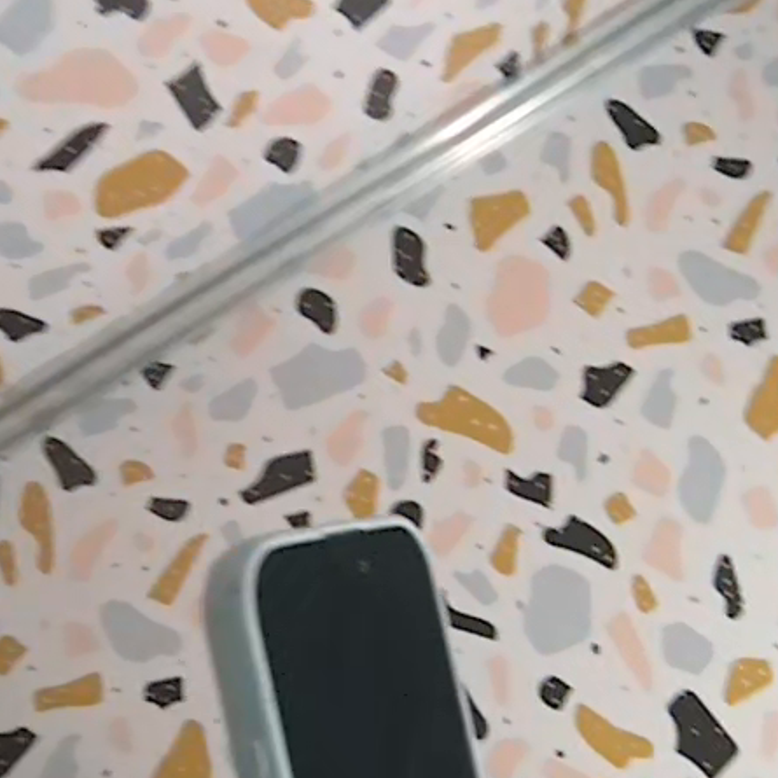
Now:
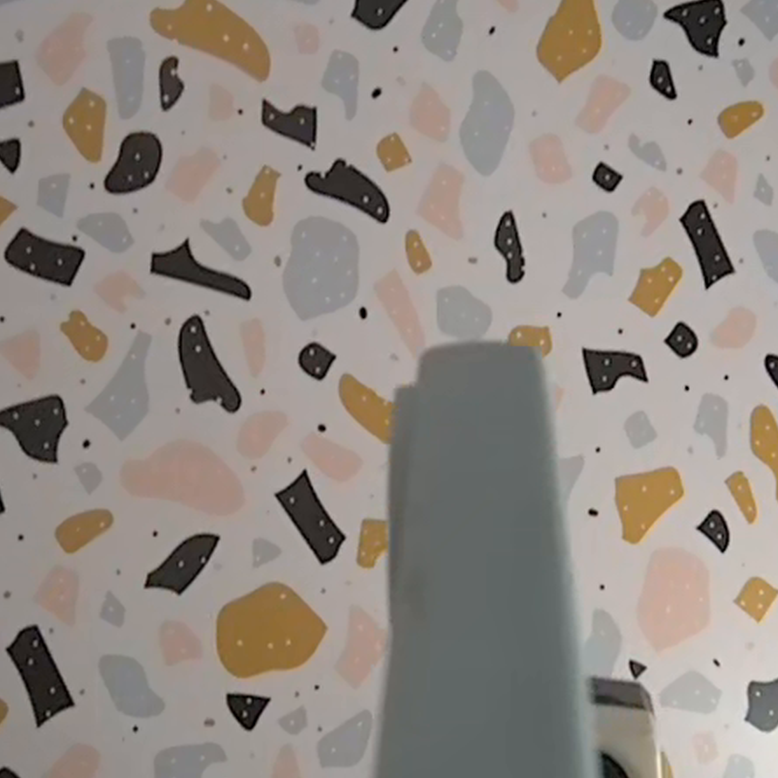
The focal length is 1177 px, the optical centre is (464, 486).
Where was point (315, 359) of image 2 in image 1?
[553, 690]
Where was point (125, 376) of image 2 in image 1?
hidden
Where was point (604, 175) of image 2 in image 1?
out of view
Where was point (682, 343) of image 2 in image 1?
out of view
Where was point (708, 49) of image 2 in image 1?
out of view
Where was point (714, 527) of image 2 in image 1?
out of view
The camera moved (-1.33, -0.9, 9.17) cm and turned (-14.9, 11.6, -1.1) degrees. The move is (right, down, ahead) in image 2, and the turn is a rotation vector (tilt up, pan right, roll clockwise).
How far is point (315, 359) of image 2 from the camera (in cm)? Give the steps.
Same point in image 1: (553, 690)
Lens distortion: small, but non-square pixels can throw off triangulation
Depth: about 74.7 cm
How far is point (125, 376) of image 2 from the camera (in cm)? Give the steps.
Same point in image 1: hidden, so can't triangulate
Depth: about 72.5 cm
